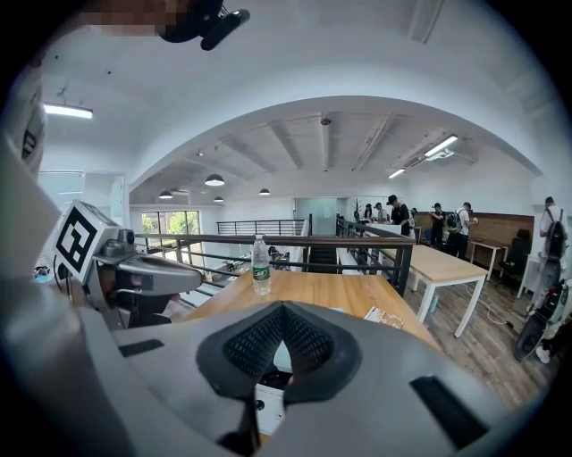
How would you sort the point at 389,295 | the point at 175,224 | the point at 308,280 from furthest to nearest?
the point at 175,224 → the point at 308,280 → the point at 389,295

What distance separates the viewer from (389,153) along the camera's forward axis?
365.3 centimetres

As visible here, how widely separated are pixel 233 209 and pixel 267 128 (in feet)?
15.41

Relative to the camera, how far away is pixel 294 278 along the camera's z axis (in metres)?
0.88

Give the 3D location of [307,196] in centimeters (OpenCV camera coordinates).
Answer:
(103.5, -167.2, 622.6)

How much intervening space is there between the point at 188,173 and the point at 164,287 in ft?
21.80

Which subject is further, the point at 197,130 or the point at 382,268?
the point at 197,130

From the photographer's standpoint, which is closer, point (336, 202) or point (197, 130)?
point (197, 130)

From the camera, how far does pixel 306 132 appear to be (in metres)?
3.36

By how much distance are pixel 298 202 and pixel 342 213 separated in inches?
89.69

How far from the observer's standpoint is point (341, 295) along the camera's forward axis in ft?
2.08

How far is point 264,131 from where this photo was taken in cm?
326.0

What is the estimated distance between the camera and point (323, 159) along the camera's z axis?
16.240ft

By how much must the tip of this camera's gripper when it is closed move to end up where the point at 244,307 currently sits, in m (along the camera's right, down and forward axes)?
(-0.187, 0.300, 0.462)

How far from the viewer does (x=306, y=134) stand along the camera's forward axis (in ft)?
11.35

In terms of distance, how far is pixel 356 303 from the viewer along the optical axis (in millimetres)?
556

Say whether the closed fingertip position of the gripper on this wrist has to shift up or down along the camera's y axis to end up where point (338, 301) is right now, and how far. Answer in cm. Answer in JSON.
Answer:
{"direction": "down", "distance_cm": 28.8}

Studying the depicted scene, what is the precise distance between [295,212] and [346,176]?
3.02 metres

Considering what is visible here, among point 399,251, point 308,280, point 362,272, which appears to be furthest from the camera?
point 362,272

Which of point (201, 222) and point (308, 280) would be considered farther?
point (201, 222)

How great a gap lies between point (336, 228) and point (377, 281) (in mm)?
5955

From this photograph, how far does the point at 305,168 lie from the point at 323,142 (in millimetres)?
2444

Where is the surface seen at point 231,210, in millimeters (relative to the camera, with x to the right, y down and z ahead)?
(-2966, -1181, 6935)

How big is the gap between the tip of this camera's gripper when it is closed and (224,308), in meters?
0.60

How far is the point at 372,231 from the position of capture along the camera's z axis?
1.65 meters

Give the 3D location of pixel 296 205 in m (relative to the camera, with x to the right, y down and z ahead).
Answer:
(0.517, -1.329, 6.710)

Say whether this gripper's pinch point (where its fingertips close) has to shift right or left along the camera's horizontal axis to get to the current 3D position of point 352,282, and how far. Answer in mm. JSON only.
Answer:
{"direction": "right", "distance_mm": 421}
